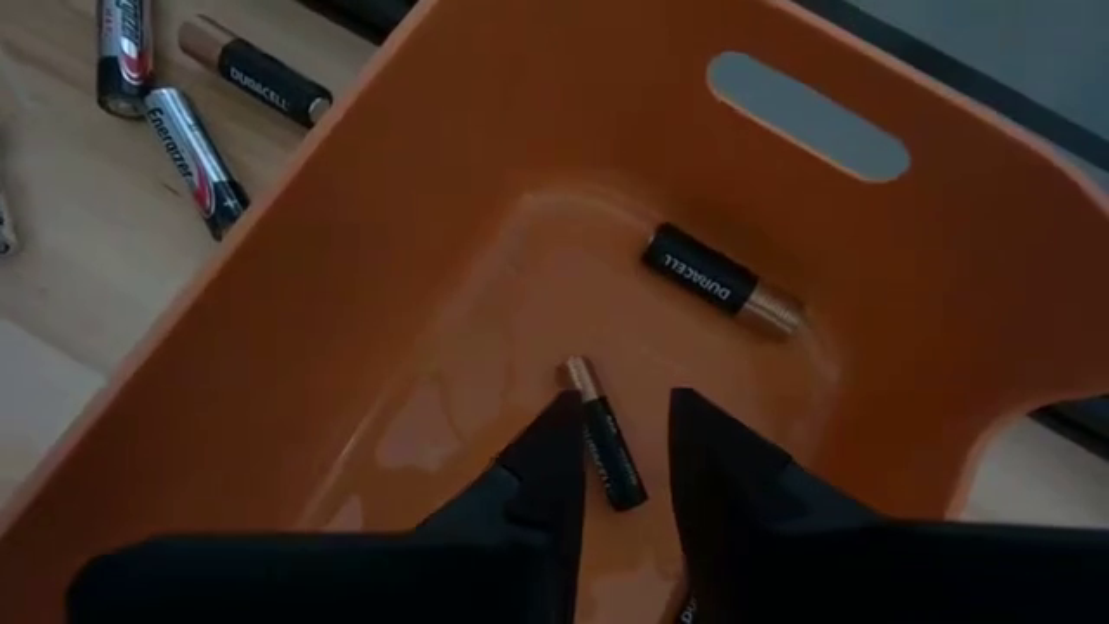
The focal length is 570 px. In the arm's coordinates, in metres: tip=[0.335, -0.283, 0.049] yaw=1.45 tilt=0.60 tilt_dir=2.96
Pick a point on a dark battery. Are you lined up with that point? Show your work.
Dark battery: at (605, 435)
Where the gripper would land if lowered straight down: (590, 422)
Error right in the image ≈ 0.003 m
Error up in the image ≈ -0.004 m
Image right, in the arm's axes = (cos(yaw), sin(yaw)) = (cos(1.45), sin(1.45)) = (0.121, 0.993)
Image up, in the arm's axes = (-sin(yaw), cos(yaw)) = (-0.993, 0.121)
Move = error right × image right + error up × image up = 0.003 × (0.121, 0.993) + (-0.004) × (-0.993, 0.121) = (0.004, 0.002) m
New position = tip + move = (0.335, -0.283) + (0.004, 0.002) = (0.339, -0.281) m
Distance to move = √(0.004² + 0.002²) = 0.004 m
Lined up (within 0.02 m)? 0.004 < 0.02, so yes
